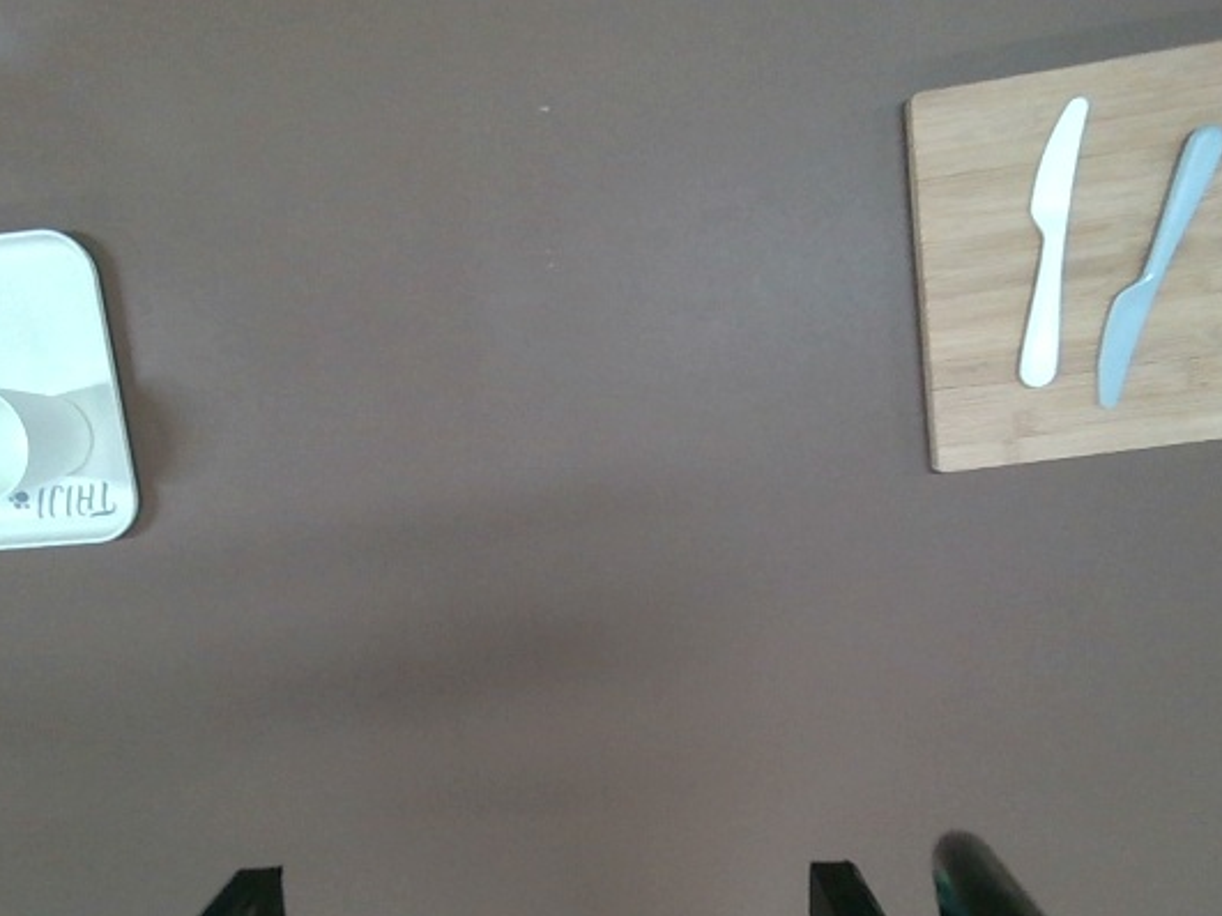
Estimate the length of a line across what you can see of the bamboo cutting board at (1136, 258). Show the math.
Physical size ~ 24.0 cm
Opposite edges: (1112, 61), (1159, 445)
Apparent size = sqrt((1159 - 1112)**2 + (445 - 61)**2) = 387 px
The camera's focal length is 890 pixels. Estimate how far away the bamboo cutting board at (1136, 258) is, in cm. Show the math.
Distance = focal length * physical size / apparent size = 890 * 24.0 / 387 = 55.2 cm
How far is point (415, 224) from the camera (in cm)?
59.9
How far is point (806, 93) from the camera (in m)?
0.565
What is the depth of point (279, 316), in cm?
61.8
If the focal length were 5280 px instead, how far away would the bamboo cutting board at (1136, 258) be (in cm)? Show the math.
Distance = focal length * physical size / apparent size = 5280 * 24.0 / 387 = 327.4 cm
